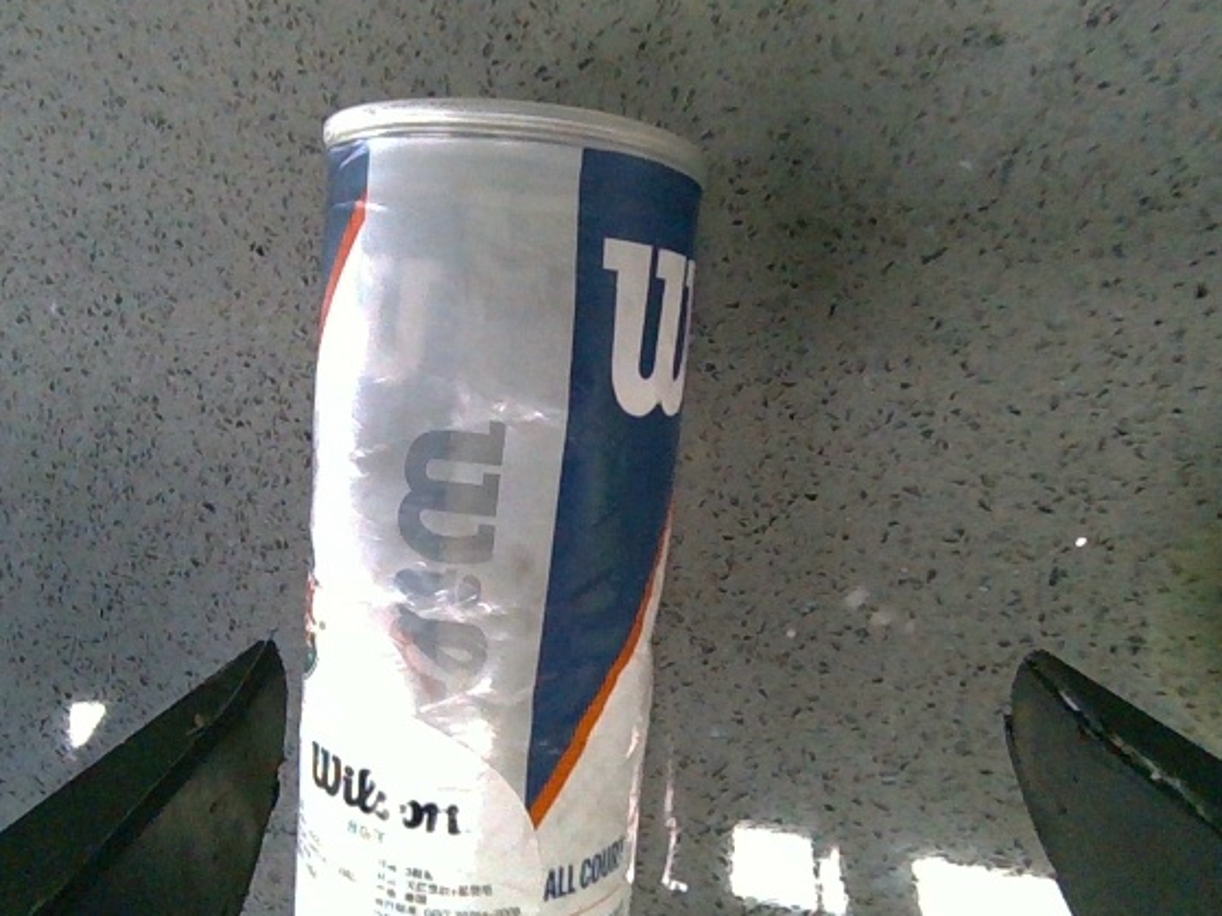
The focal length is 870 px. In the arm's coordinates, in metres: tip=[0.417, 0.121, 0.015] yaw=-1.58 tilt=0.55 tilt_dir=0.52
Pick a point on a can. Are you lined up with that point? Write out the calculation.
Can: at (508, 259)
Going straight down, the gripper lands at: (731, 550)
Gap right in the picture ≈ -0.027 m
Gap up in the picture ≈ 0.054 m
Picture right, in the arm's axes = (cos(yaw), sin(yaw)) = (cos(-1.58), sin(-1.58)) = (-0.009, -1.000)
Picture up, in the arm's axes = (-sin(yaw), cos(yaw)) = (1.000, -0.009)
Move = gap right * picture right + gap up * picture up = -0.027 * (-0.009, -1.000) + 0.054 * (1.000, -0.009) = (0.054, 0.027) m
Target = tip + move = (0.417, 0.121) + (0.054, 0.027) = (0.471, 0.148) m
Length of the move = sqrt(0.054^2 + 0.027^2) = 0.060 m
Lined up (within 0.02 m)? 0.060 >= 0.02, so no
